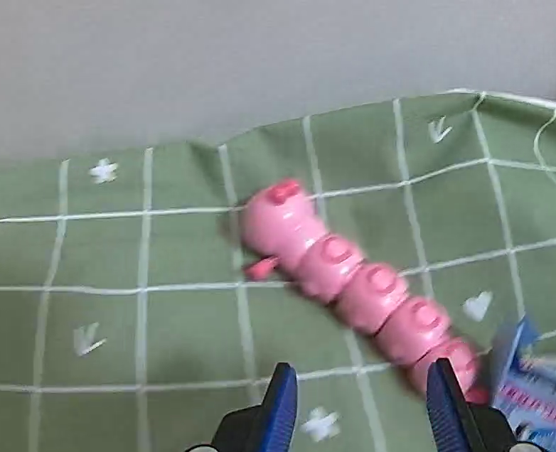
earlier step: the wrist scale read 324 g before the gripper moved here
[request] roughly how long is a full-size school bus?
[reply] about 11 to 14 metres
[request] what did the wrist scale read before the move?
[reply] the wrist scale read 324 g.
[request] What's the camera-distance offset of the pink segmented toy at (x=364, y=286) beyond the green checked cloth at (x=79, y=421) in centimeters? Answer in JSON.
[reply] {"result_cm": 3.7}
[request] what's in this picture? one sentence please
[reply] a pink segmented toy that looks like a caterpillar is lying on a green checked cloth, with two dark gripper fingers at the bottom edge.
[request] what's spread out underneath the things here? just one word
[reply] cloth
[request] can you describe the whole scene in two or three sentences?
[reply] a green cloth with white grid lines and little white hearts and flowers covers most of the view, with a plain grey area behind it. a pink toy made of rounded segments lies diagonally across it, and part of a blue item with white markings shows at the lower right. two dark blue gripper fingers poke in from the bottom.
